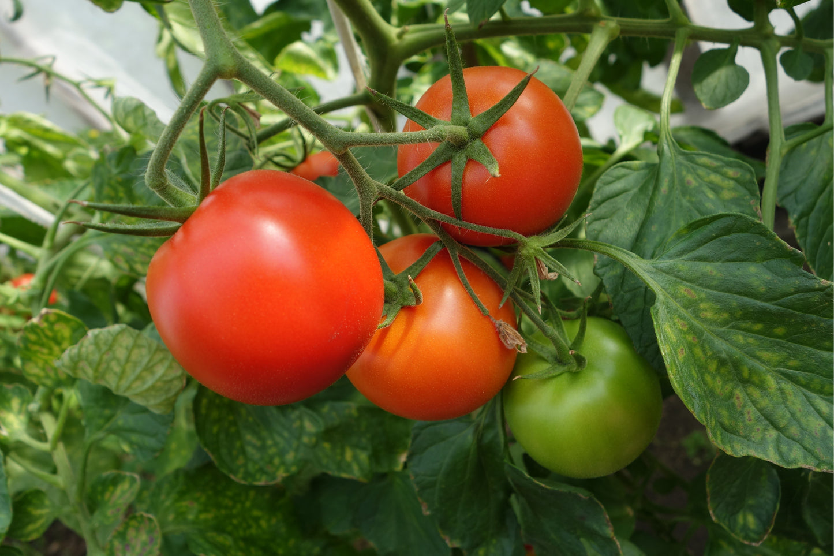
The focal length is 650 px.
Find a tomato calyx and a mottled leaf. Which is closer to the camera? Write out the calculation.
Tomato calyx: pixel (457, 129), depth ≈ 20.7 cm
Mottled leaf: pixel (657, 217), depth ≈ 26.7 cm
Depths: 20.7 < 26.7
Closer: tomato calyx
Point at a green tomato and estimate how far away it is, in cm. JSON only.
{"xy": [586, 406], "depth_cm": 24.0}
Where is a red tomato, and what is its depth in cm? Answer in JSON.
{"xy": [267, 289], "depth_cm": 17.1}
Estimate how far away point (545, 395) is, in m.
0.248
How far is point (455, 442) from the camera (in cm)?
31.1
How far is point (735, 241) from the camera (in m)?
0.218
